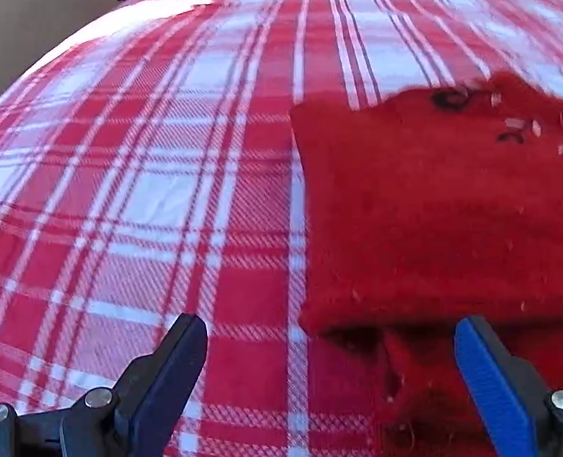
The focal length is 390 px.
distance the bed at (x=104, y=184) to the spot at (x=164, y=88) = 0.13 m.
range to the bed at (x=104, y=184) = 0.24 m.
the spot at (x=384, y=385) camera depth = 0.12 m.
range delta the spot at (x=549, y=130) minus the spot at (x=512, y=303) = 0.09 m.
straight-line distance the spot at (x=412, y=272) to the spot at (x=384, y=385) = 0.04 m.
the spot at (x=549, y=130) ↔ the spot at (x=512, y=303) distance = 0.17 m.
